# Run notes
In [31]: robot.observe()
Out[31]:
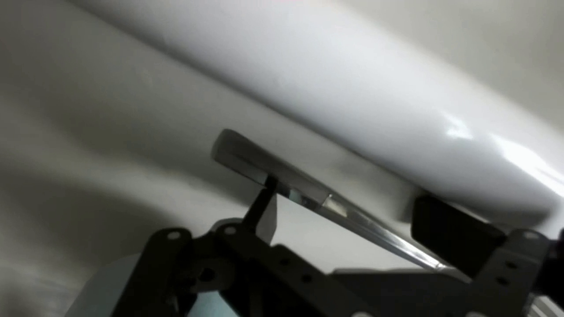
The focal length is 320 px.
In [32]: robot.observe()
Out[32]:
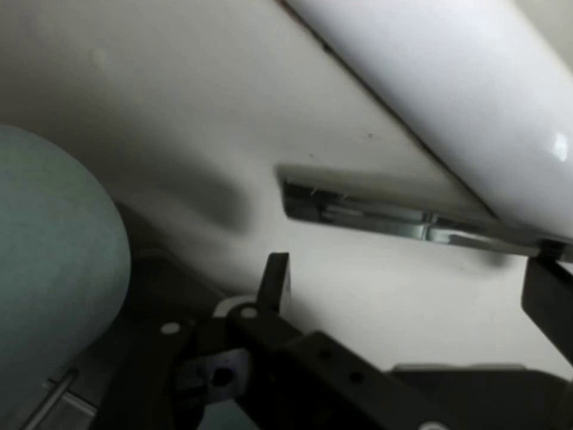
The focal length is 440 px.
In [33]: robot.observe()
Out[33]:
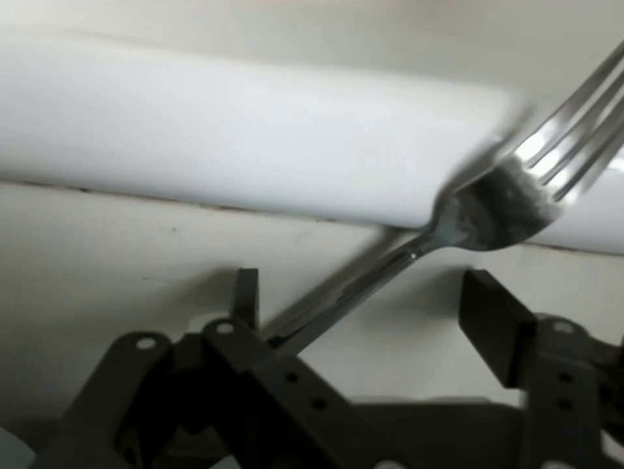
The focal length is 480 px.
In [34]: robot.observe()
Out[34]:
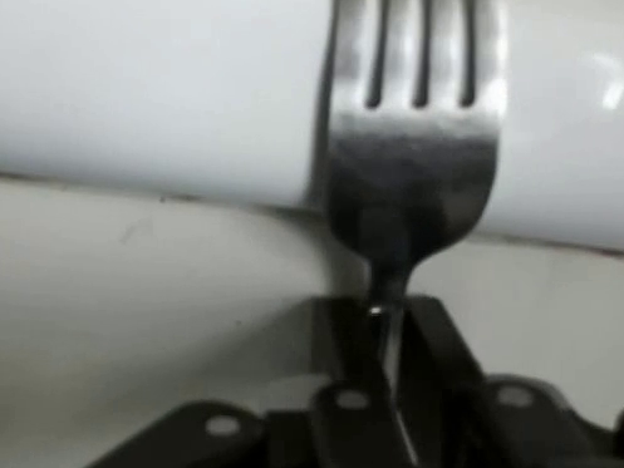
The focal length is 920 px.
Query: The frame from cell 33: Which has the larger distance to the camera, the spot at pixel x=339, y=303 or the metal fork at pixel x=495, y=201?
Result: spot at pixel x=339, y=303
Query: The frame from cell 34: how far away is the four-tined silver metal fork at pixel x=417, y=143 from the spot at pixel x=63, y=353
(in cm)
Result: 7.7
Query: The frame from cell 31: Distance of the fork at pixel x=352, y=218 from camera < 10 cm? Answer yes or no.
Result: no
